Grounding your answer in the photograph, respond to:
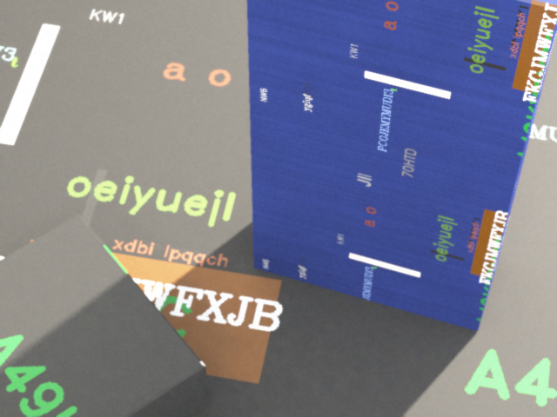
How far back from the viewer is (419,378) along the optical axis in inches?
18.91

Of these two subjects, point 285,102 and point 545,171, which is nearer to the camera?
point 285,102

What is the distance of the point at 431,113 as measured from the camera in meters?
0.401

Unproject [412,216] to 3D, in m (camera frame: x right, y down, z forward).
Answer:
(0.046, 0.003, 0.447)

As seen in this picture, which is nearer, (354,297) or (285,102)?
(285,102)

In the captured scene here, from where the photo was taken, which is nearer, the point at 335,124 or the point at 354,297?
the point at 335,124

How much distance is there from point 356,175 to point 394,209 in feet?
0.064

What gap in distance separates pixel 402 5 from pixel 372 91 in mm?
40

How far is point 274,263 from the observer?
0.500 m

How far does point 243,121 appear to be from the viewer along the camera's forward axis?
0.551 m

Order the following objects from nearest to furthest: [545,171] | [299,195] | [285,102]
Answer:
[285,102] → [299,195] → [545,171]

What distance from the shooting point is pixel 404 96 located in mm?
399

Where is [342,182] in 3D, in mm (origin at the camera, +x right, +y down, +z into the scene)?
(22, -9, 444)

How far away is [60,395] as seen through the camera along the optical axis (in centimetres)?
44.5

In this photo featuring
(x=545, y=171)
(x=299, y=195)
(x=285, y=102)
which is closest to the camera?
(x=285, y=102)

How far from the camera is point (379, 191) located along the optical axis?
441 mm

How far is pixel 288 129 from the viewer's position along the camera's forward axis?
0.430 m

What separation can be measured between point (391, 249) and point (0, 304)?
0.463ft

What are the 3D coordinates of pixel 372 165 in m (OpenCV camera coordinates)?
(0.031, -0.014, 0.431)

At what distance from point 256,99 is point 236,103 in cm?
13.4

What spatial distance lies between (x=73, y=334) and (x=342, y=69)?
141 mm

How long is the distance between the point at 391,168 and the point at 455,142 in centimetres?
2.9

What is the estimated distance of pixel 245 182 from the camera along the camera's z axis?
20.95 inches
